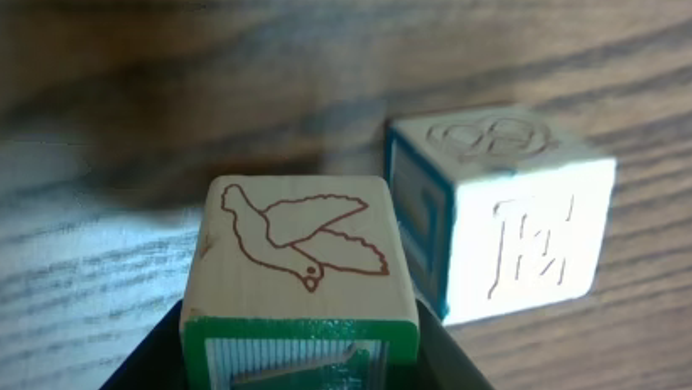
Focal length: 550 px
Input: To push the goose block @ column 500, row 183 out of the shot without it ever being centred, should the camera turn left or right? Format: JSON
Output: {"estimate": "left"}
Input: To push the goose block @ column 500, row 183 aside, should the gripper travel along the right or left part of the frame? Format: JSON
Output: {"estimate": "right"}
Input: To drag a selection box from the center of the violin block @ column 297, row 316 to the center of the goose block @ column 500, row 183 in top-origin pixel coordinates, would the y displacement be negative or positive? Format: JSON
Output: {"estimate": "negative"}
